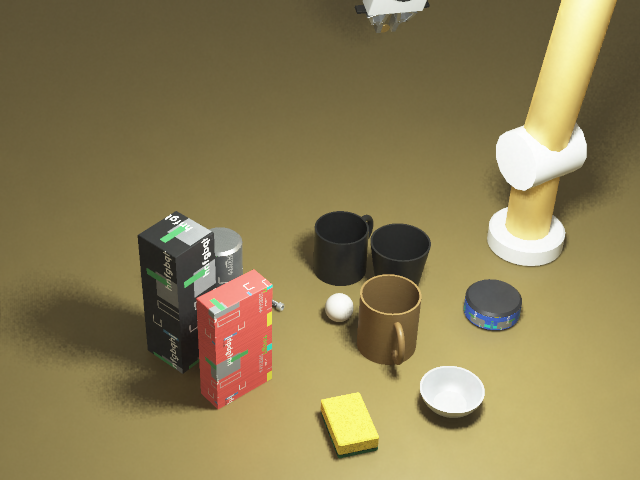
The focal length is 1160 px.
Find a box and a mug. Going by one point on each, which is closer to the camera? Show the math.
Box: at (235, 338), depth ≈ 152.8 cm
Mug: at (338, 256), depth ≈ 175.5 cm
Comparison: 152.8 < 175.5
Closer to the camera: box
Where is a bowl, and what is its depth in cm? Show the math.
Position in the image: (451, 391)
Opposite edges: (421, 392), (484, 392)
Apparent span = 484 - 421 = 63 px
Physical span ≈ 8.6 cm
Depth = focal length × physical span / apparent span = 1160 × 8.6 / 63 = 158.3 cm
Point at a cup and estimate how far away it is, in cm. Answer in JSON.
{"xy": [400, 248], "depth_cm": 179.0}
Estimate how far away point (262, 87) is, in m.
2.241
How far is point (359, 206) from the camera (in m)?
1.953
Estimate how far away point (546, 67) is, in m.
1.646
